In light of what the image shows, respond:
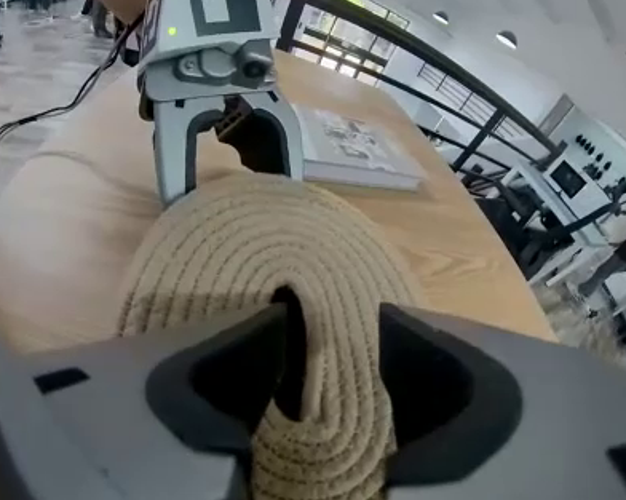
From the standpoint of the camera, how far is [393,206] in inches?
14.65

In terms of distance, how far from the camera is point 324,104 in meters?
0.534

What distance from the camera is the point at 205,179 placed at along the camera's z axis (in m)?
0.282

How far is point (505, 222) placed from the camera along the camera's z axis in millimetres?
1060

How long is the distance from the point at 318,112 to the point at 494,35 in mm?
7405

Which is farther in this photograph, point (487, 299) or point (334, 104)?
point (334, 104)

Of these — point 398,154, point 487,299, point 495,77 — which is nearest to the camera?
point 487,299

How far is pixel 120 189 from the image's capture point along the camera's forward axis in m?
0.224

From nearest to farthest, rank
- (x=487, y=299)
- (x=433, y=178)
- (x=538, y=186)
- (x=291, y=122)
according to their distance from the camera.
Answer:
(x=291, y=122), (x=487, y=299), (x=433, y=178), (x=538, y=186)

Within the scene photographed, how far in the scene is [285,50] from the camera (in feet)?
2.542

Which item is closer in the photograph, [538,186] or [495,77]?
[538,186]

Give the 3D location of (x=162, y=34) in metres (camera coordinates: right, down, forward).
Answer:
(-0.094, -0.120, 0.093)

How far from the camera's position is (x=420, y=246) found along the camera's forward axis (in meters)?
0.344

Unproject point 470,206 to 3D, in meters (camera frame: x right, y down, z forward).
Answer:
(0.363, -0.085, 0.485)

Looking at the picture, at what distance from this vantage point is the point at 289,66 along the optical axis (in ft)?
2.066

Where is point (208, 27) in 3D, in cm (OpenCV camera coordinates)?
(-7.1, -13.4, 10.5)

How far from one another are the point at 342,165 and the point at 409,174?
13.7 cm

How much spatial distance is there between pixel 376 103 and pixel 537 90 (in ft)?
21.413

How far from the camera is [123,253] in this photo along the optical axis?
7.83 inches

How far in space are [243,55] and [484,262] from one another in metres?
0.469

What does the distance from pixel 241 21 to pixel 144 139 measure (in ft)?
0.785

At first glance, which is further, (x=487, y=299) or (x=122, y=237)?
(x=487, y=299)

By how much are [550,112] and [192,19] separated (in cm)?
707.2
